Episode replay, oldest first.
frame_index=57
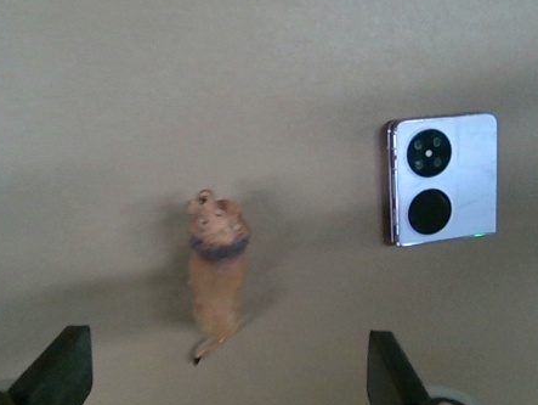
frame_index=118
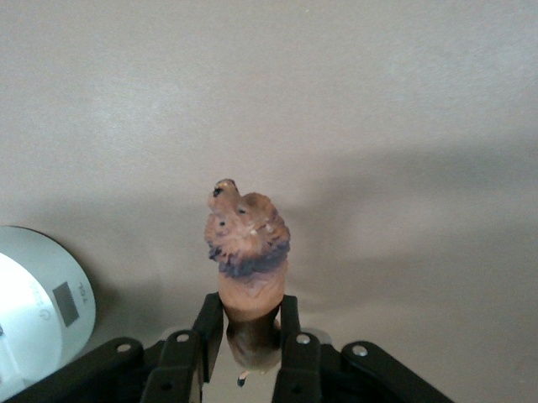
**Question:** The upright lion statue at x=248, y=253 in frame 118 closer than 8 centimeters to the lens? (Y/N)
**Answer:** N.

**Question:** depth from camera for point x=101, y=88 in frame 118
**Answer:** Depth: 20.9 centimeters.

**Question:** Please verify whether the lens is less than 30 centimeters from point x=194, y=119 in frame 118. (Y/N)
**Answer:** Y.

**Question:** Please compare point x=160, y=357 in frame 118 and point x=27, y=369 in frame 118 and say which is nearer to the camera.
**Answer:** Point x=160, y=357 in frame 118, by the look of it.

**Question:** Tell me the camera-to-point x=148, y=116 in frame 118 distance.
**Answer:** Depth: 21.1 centimeters.

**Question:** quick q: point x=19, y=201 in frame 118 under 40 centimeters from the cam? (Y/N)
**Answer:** Y.

